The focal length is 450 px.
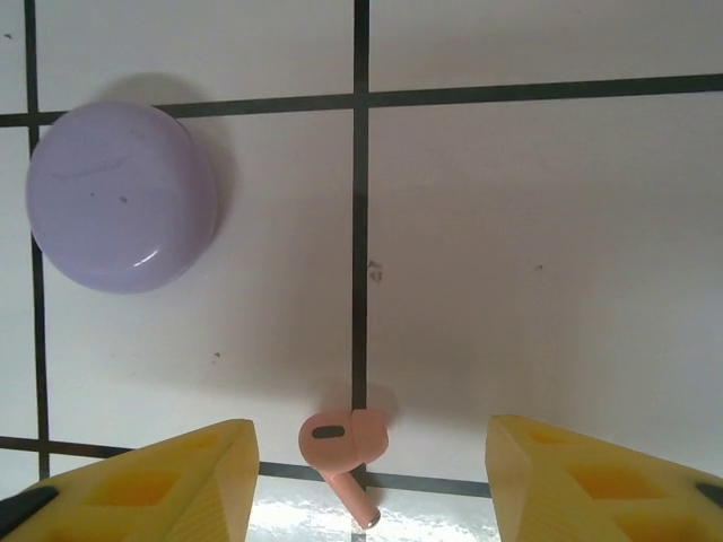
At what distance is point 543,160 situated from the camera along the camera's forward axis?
0.353 feet

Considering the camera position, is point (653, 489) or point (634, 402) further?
point (634, 402)

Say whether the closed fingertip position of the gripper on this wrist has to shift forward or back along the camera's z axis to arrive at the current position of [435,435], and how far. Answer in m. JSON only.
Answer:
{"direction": "forward", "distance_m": 0.023}

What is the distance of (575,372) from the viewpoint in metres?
0.109

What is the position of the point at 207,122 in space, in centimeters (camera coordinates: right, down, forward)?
(-4.3, -4.2, 12.3)

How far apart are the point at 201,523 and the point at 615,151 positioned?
113 mm

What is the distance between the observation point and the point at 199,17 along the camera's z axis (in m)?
0.122

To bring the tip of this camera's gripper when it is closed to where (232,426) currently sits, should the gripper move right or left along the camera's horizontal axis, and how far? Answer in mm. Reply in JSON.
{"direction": "left", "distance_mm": 27}

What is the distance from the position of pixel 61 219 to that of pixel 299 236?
6.0 centimetres

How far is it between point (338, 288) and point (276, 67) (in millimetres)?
61

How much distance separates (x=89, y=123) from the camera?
4.30 inches

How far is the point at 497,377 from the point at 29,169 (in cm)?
13.0

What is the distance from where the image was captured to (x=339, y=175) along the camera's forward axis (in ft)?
0.383

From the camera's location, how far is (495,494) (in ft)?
0.289

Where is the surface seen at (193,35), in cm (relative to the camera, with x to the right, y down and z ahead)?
(-4.6, -6.6, 12.2)

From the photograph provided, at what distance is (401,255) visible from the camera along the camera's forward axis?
4.53 inches

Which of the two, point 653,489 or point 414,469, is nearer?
point 653,489

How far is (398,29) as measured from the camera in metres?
0.112

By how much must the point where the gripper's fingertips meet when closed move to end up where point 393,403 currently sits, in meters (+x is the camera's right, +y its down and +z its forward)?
(0.006, -0.001, 0.024)

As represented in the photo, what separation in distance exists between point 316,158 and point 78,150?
0.194ft

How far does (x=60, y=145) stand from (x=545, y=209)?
121mm

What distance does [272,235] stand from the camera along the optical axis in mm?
121

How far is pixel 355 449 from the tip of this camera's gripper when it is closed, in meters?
0.018

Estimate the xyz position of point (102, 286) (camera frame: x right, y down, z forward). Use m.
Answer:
(-0.067, 0.003, 0.114)
